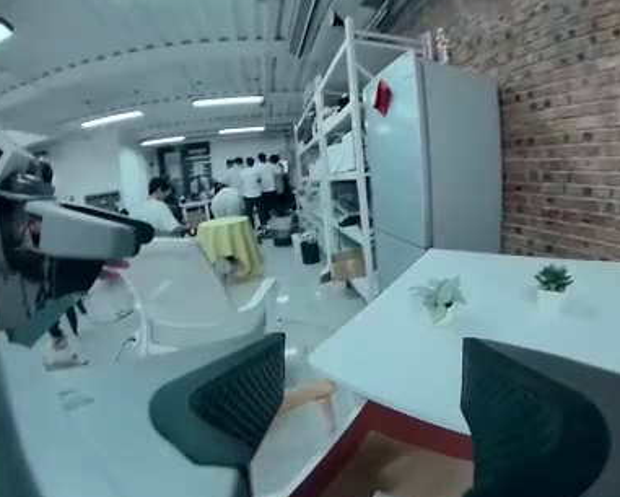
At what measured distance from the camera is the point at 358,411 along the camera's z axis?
0.41 meters

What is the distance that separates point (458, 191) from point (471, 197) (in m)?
0.09

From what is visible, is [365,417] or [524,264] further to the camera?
[524,264]

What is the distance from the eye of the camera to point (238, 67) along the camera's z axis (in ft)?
10.84

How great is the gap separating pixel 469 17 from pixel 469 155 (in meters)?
0.93

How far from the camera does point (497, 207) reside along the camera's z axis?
38.25 inches

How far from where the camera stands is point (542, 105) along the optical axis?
648 mm

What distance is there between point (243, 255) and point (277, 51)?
2660 mm

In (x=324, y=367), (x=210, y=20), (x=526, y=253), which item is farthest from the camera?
(x=210, y=20)

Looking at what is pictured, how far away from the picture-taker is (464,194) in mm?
909

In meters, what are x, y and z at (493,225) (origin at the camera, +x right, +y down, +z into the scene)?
(0.900, -0.096, 0.992)

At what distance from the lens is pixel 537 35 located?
1.732ft

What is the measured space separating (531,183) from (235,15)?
3.17m

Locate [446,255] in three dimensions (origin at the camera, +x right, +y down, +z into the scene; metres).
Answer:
(0.409, 0.027, 0.668)

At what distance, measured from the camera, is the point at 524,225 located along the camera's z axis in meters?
0.92

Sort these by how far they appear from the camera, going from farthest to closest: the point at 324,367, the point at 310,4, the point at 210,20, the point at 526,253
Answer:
the point at 210,20
the point at 310,4
the point at 526,253
the point at 324,367

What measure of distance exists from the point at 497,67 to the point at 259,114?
4.79 meters

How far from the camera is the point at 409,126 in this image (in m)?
0.85

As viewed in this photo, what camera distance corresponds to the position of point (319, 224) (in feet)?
9.28

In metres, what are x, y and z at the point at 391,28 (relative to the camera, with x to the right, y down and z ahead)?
(0.626, -1.953, 1.596)

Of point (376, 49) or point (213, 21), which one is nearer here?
point (376, 49)

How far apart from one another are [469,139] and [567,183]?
47.9 cm

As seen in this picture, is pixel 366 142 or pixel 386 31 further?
pixel 386 31
